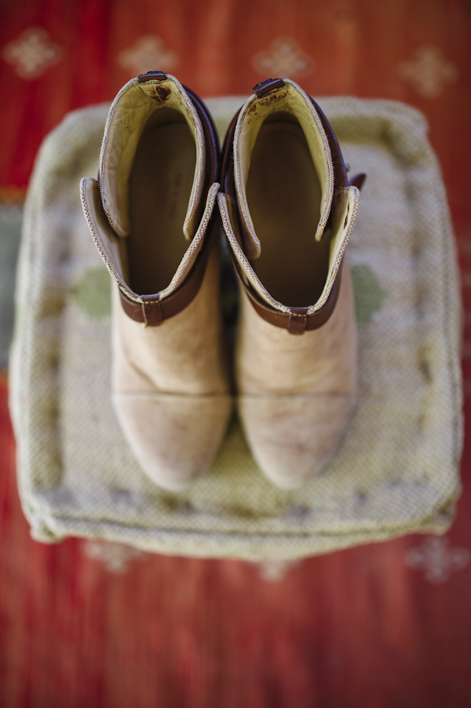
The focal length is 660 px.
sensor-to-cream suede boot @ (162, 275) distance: 396 mm.
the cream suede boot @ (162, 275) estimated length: 250 mm.
